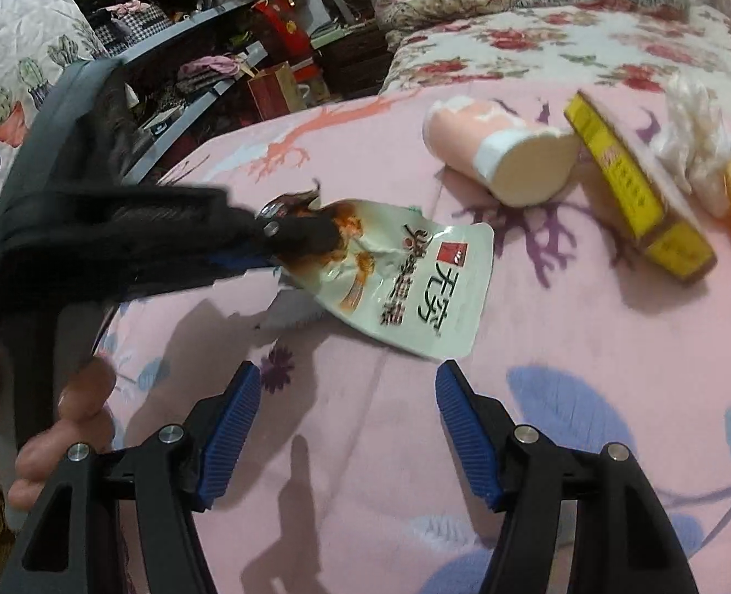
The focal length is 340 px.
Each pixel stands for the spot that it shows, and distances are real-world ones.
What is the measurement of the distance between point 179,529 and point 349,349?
0.126m

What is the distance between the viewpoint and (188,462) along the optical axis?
6.8 cm

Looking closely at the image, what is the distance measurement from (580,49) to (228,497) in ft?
2.924

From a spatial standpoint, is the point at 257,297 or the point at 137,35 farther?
the point at 137,35

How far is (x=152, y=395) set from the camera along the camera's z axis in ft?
0.661

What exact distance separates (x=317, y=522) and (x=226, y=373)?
4.16 inches

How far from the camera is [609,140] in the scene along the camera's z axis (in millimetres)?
126

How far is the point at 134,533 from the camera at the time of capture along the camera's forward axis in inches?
5.44

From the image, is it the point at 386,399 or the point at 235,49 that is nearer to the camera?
the point at 386,399

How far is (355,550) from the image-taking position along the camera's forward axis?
0.110 metres

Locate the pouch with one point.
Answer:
(403, 281)

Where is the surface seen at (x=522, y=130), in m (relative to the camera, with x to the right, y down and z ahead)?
(0.081, -0.084, 0.144)

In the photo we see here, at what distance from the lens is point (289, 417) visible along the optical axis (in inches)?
6.16

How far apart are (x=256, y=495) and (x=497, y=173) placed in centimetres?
19.6

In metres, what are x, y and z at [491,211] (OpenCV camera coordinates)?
(0.077, -0.051, 0.190)

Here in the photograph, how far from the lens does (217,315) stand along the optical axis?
22.4 cm

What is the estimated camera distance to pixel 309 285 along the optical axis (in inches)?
6.31

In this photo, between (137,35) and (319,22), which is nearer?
(137,35)
